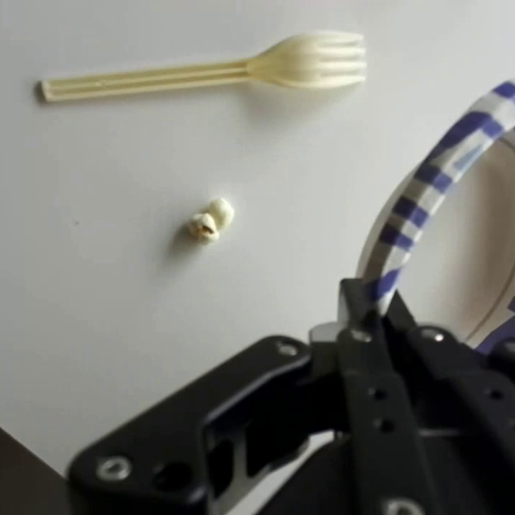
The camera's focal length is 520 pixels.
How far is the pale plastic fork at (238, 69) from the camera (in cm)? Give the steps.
True size ≈ 14.7 cm
Endpoints: (42, 91), (364, 55)
Size in pixels = √((364 − 42)² + (91 − 55)²) = 324 px
Depth = focal length × true size / size in pixels = 520 × 14.7 / 324 = 23.6 cm
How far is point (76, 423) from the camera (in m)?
0.247
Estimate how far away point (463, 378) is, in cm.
10.3
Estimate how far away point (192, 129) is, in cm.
23.7
